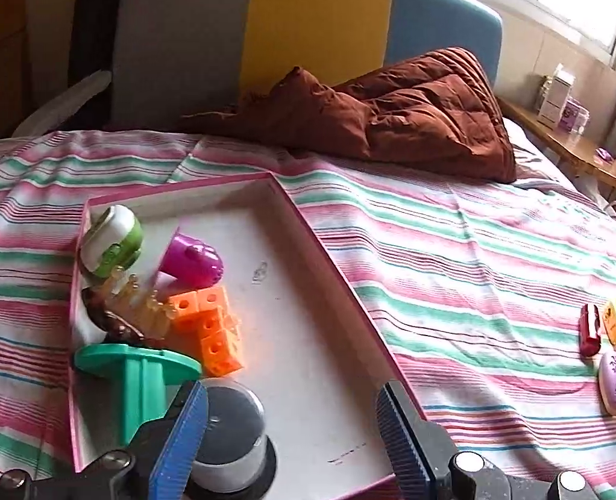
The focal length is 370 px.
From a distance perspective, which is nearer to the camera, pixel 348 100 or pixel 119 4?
pixel 348 100

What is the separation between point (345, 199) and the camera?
0.389 meters

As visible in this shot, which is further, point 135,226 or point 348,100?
point 348,100

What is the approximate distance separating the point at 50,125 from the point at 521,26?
5.113 feet

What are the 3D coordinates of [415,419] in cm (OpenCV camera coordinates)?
(3.0, 4.6, 9.1)

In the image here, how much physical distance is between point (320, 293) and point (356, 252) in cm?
6.0

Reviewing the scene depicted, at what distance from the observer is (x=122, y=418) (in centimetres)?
15.1

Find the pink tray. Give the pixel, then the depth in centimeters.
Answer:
[324,352], 24.4 centimeters

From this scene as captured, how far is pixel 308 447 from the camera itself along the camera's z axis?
7.47 inches

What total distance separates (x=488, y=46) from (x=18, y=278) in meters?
1.209

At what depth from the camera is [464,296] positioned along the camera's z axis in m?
0.324

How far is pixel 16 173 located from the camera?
1.223 ft

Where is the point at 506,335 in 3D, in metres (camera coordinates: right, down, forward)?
(0.179, 0.073, 0.293)

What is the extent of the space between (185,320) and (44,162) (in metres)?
0.364

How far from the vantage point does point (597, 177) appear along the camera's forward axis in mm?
855

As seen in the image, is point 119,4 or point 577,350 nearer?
point 577,350

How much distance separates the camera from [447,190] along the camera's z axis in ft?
1.597

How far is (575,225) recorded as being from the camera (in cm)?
51.2
